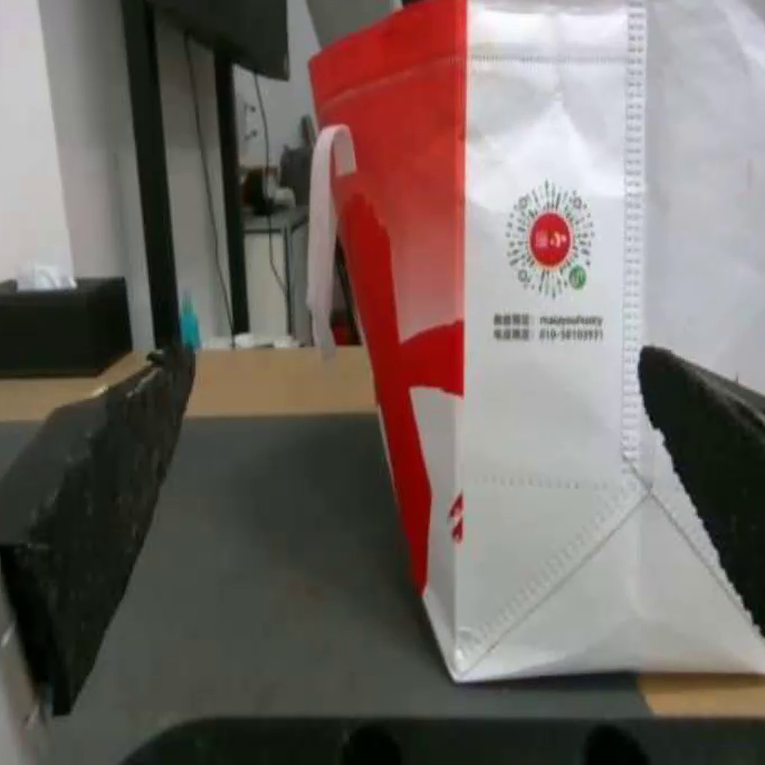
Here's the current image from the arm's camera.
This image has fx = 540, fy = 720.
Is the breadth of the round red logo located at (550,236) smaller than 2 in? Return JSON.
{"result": true}

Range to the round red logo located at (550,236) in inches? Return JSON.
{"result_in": 11.3}

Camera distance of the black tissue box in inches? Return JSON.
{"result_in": 30.8}

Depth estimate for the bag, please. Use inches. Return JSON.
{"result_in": 11.3}

